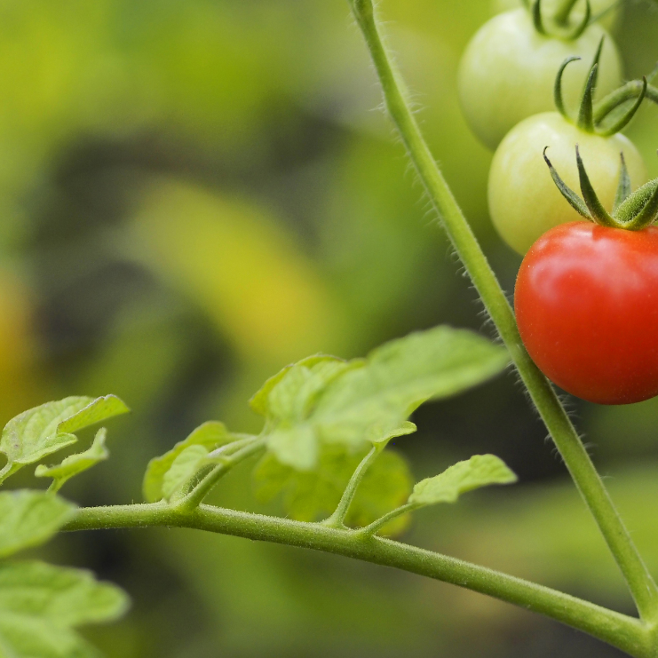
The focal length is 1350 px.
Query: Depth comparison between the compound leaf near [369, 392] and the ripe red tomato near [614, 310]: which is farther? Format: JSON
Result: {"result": "ripe red tomato"}
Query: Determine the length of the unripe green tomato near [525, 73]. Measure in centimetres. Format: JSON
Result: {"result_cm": 3.1}
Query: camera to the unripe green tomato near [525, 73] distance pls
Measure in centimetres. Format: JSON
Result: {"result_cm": 25.4}
